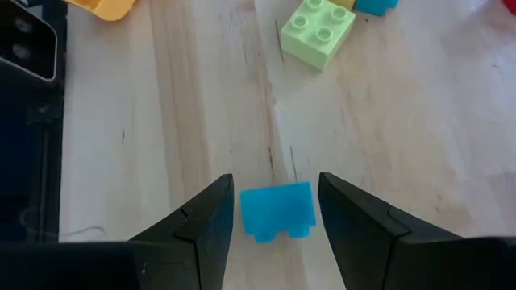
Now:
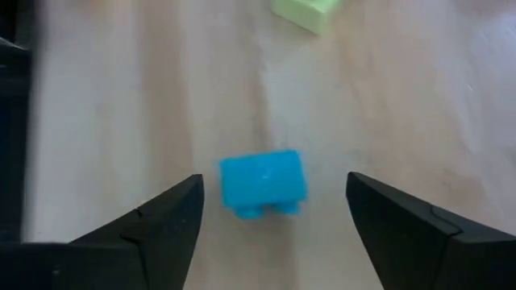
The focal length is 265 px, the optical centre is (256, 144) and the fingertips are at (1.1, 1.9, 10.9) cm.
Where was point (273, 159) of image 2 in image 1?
[287, 190]
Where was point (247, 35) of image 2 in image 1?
[258, 71]
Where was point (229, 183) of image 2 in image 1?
[248, 212]
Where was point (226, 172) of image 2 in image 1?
[244, 202]
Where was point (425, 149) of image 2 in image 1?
[418, 176]
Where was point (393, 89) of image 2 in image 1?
[391, 122]
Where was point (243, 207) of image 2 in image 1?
[261, 233]
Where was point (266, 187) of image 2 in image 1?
[282, 215]
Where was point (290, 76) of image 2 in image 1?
[298, 109]
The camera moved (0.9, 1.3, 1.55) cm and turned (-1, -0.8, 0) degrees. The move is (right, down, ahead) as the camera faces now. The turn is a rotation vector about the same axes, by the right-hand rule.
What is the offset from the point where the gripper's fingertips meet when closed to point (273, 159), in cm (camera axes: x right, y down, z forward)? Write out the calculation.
Match in image 1: (287, 190)
Lens distortion: small
Without the rotation = (287, 190) rotated by (1, 0.8, 0) degrees = (291, 185)
Disparity in y = 185 - 159 = 26 px
Pixels from centre = 185 - 144 = 41 px
Depth = (focal length × move down - pixels from centre × move ahead) / disparity = (265 × 1.3 - 41 × 1.55) / 26 = (344.5 - 63.55) / 26 = 280.95 / 26 = 10.8 cm
Right of the camera = (x - centre x) × depth / focal length = (273 - 256) × 10.8 / 265 = 0.7 cm
Down from the camera = (y - centre y) × depth / focal length = (159 - 144) × 10.8 / 265 = 0.6 cm
Offset = (right, down, depth) - fingertips = (0.7, 0.6, 10.8) - (1.1, 1.9, 10.9) = (-0.4, -1.3, -0.1) cm
If I closed now, would that point be between the fingertips? maybe
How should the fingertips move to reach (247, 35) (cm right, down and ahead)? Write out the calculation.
Match in image 1: (258, 71)
Lens distortion: small
Without the rotation = (258, 71) rotated by (1, 0.8, 0) degrees = (262, 66)
Disparity in y = 66 - 35 = 31 px
Pixels from centre = 66 - 144 = -78 px
Depth = (focal length × move down - pixels from centre × move ahead) / disparity = (265 × 1.3 - (-78) × 1.55) / 31 = (344.5 - (-120.9)) / 31 = 465.4 / 31 = 15.0 cm
Right of the camera = (x - centre x) × depth / focal length = (247 - 256) × 15.0 / 265 = -0.5 cm
Down from the camera = (y - centre y) × depth / focal length = (35 - 144) × 15.0 / 265 = -6.2 cm
Offset = (right, down, depth) - fingertips = (-0.5, -6.2, 15.0) - (1.1, 1.9, 10.9) = (-1.6, -8.1, 4.1) cm
If I closed now, would that point be between the fingertips? no
